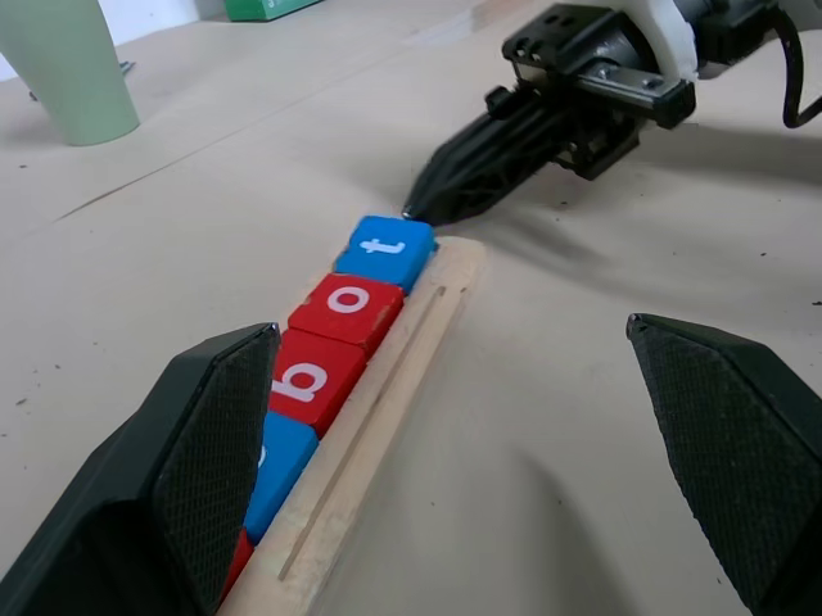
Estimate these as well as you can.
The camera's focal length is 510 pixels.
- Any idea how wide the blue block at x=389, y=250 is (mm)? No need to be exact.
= 30
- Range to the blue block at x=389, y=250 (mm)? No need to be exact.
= 188
